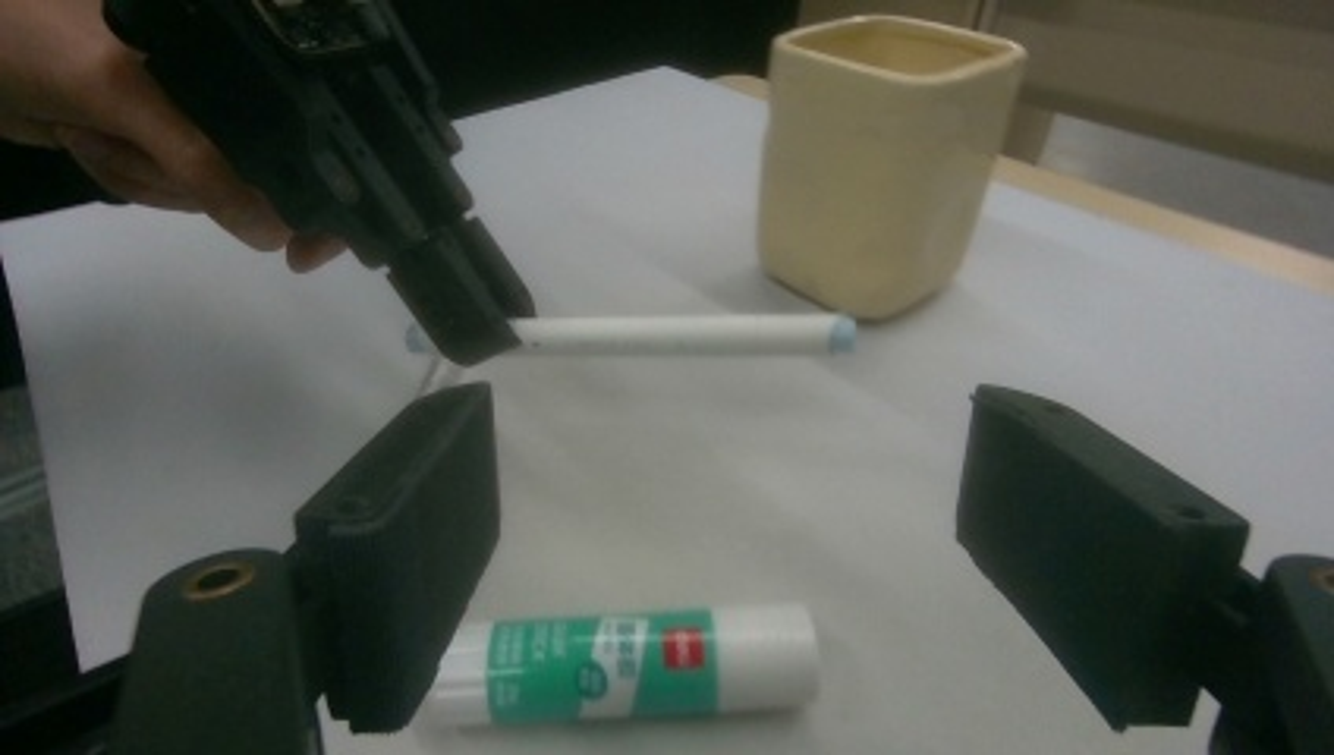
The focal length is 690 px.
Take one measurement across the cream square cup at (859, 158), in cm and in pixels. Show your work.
Real size: about 9.7 cm
Edge pixels: (768, 132), (982, 193)
Size in pixels = sqrt((982 - 768)^2 + (193 - 132)^2) = 223 px
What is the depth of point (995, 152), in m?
0.290
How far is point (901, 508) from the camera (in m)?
0.236
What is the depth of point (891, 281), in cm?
29.7
